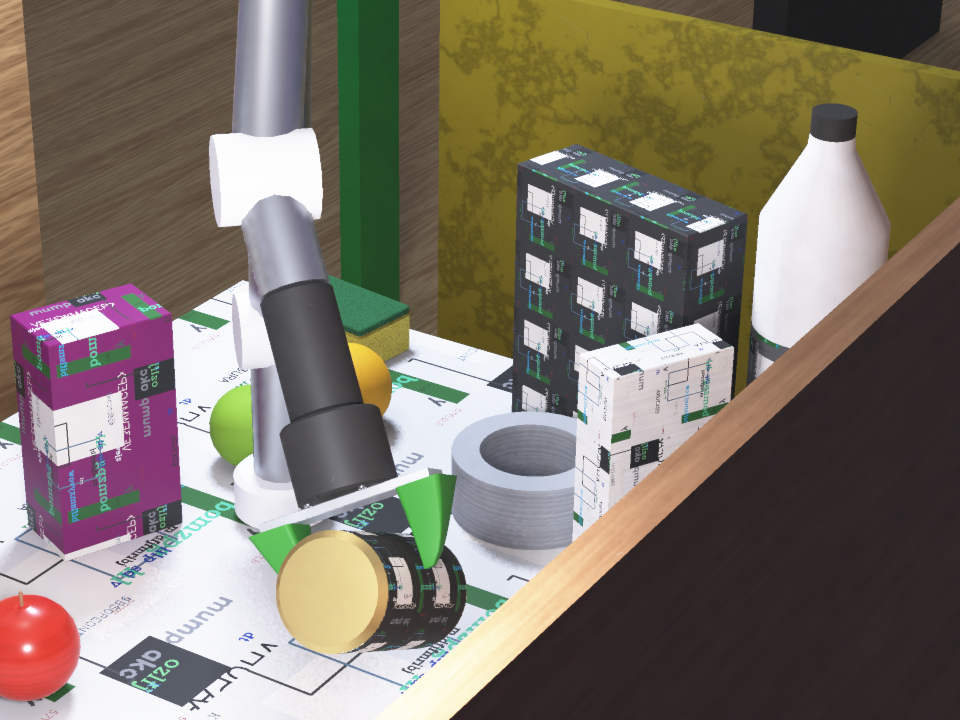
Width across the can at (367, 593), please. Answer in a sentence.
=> I'd put it at 0.06 m.
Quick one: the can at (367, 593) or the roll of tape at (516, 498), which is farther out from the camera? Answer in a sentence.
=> The roll of tape is more distant.
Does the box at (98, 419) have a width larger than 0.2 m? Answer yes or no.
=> No.
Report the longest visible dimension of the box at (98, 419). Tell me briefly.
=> Best guess, 0.18 m.
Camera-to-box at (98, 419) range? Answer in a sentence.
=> It's about 1.55 m away.
